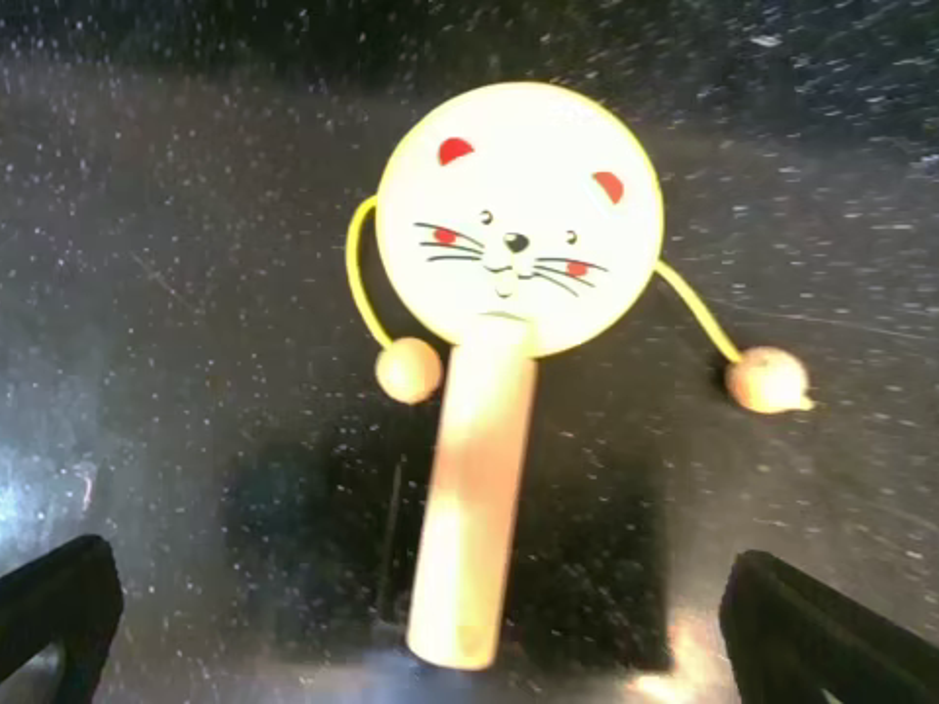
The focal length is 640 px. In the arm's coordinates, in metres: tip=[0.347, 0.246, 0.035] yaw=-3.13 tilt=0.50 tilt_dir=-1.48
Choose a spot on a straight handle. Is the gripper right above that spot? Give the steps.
Straight handle: pixel (472, 519)
Spot straight below the gripper: (424, 547)
Offset right in the image ~ 0.007 m
Offset up in the image ~ 0.006 m
Image right, in the arm's axes = (cos(yaw), sin(yaw)) = (cos(-3.13), sin(-3.13)) = (-1.000, -0.012)
Image up, in the arm's axes = (-sin(yaw), cos(yaw)) = (0.012, -1.000)
Move = offset right * image right + offset up * image up = 0.007 * (-1.000, -0.012) + 0.006 * (0.012, -1.000) = (-0.007, -0.006) m
Goal = tip + move = (0.347, 0.246) + (-0.007, -0.006) = (0.340, 0.240) m
Distance to move = sqrt((-0.007)**2 + (-0.006)**2) = 0.009 m
Lined up (within 0.02 m)? 0.009 < 0.02, so yes
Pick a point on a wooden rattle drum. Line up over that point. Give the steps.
Wooden rattle drum: pixel (517, 216)
Spot straight below the gripper: (424, 547)
Offset right in the image ~ 0.014 m
Offset up in the image ~ 0.054 m
Image right, in the arm's axes = (cos(yaw), sin(yaw)) = (cos(-3.13), sin(-3.13)) = (-1.000, -0.012)
Image up, in the arm's axes = (-sin(yaw), cos(yaw)) = (0.012, -1.000)
Move = offset right * image right + offset up * image up = 0.014 * (-1.000, -0.012) + 0.054 * (0.012, -1.000) = (-0.013, -0.054) m
Goal = tip + move = (0.347, 0.246) + (-0.013, -0.054) = (0.334, 0.192) m
Distance to move = sqrt((-0.013)**2 + (-0.054)**2) = 0.056 m
Already lined up (within 0.02 m)? 0.056 >= 0.02, so no
